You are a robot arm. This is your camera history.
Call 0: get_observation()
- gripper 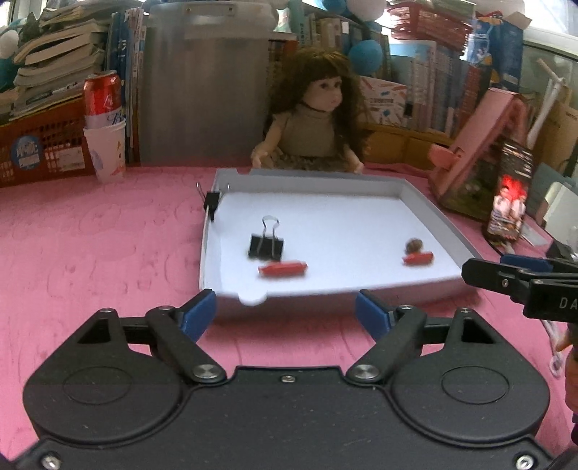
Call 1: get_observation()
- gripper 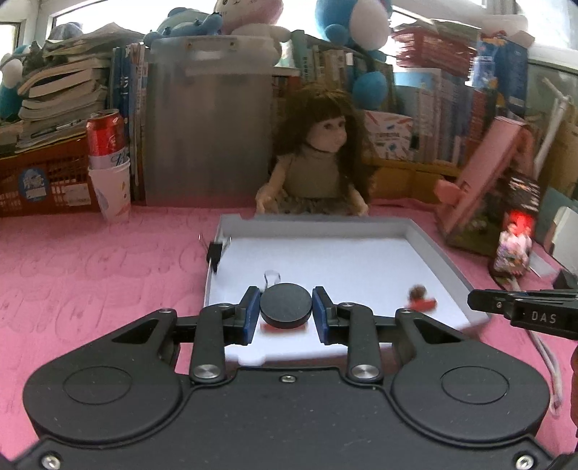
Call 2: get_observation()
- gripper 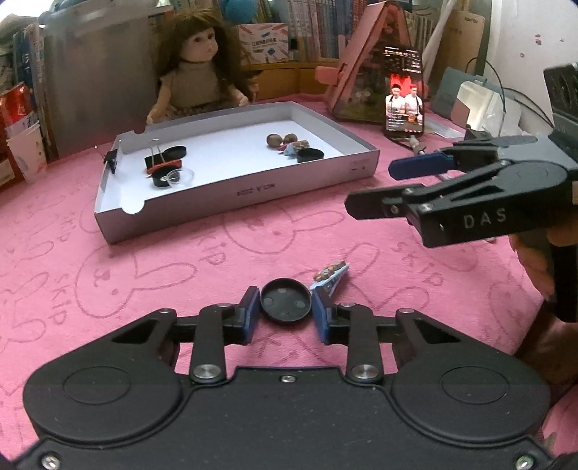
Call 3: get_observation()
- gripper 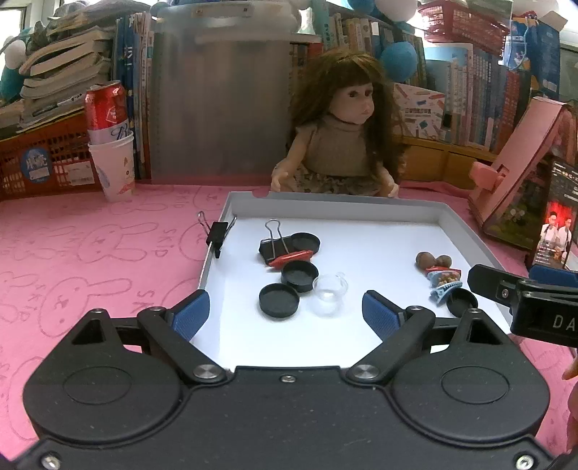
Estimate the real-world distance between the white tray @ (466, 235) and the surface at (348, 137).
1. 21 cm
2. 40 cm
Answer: 1
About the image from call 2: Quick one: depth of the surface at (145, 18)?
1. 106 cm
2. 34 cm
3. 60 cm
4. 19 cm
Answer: 2
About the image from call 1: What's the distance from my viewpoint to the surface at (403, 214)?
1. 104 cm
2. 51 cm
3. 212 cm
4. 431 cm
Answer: 2
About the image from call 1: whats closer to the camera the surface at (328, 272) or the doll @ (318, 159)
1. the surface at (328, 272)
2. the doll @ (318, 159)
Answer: 1
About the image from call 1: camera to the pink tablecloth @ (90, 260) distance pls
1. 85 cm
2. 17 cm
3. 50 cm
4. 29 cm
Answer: 4
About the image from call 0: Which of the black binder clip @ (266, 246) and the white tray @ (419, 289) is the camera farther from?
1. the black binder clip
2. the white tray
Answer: 1
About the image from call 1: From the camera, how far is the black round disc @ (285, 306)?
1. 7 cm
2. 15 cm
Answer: 2
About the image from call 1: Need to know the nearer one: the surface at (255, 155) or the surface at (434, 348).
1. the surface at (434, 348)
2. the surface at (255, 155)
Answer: 1
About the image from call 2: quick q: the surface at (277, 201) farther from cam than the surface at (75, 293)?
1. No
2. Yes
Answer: 2
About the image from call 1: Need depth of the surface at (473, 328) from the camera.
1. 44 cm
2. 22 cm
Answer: 2
